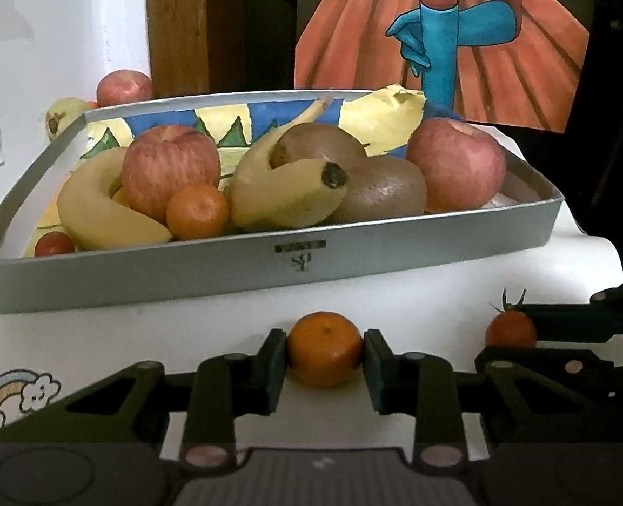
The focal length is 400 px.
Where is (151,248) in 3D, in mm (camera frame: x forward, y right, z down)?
(168, -71, -2)

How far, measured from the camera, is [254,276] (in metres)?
0.191

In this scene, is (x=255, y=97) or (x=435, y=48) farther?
(x=435, y=48)

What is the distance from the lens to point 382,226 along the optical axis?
18.6 centimetres

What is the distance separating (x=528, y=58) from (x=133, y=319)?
794 mm

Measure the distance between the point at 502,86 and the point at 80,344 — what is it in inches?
31.11

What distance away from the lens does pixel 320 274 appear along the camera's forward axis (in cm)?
20.0

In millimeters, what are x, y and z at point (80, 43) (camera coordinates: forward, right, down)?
(366, -275, -244)

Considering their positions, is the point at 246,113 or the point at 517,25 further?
the point at 517,25

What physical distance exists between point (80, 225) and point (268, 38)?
21.71 inches

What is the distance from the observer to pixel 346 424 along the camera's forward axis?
0.483 ft

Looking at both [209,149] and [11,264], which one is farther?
[209,149]

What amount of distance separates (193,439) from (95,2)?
1.726ft

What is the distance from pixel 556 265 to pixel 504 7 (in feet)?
2.004

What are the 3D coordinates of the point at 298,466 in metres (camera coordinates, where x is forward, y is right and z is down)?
(0.057, -0.002, 0.034)

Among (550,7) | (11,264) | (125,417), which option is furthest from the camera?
(550,7)

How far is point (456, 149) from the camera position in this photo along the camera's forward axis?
22.1 centimetres

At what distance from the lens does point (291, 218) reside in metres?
0.171

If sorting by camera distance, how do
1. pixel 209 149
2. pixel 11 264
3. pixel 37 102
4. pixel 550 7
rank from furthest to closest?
pixel 550 7, pixel 37 102, pixel 209 149, pixel 11 264

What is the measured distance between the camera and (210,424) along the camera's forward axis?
73 millimetres

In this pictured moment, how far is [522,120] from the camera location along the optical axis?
0.717 metres

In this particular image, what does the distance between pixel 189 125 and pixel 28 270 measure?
250 millimetres

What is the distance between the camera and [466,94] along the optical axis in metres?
0.684
